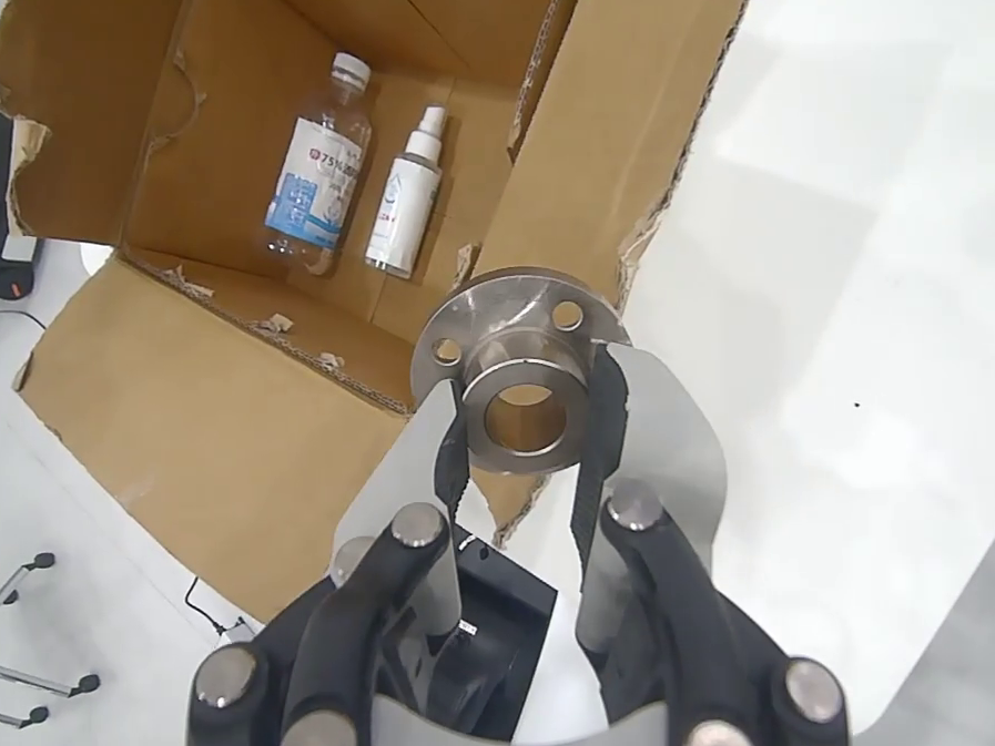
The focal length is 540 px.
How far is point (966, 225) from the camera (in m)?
0.294
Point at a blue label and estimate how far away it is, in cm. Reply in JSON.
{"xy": [315, 171], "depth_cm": 43.0}
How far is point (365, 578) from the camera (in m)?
0.079
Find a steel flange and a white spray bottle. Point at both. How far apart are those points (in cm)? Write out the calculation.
Steel flange: pixel (515, 363), depth: about 12.4 cm
White spray bottle: pixel (409, 194), depth: about 41.9 cm
Difference across the image: about 17.8 cm
Depth difference = 41.9 - 12.4 = 29.5 cm
Straight-line distance = sqrt(difference across the image^2 + depth difference^2) = sqrt(17.8^2 + 29.5^2) = 34.5 cm
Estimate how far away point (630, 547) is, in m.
0.081
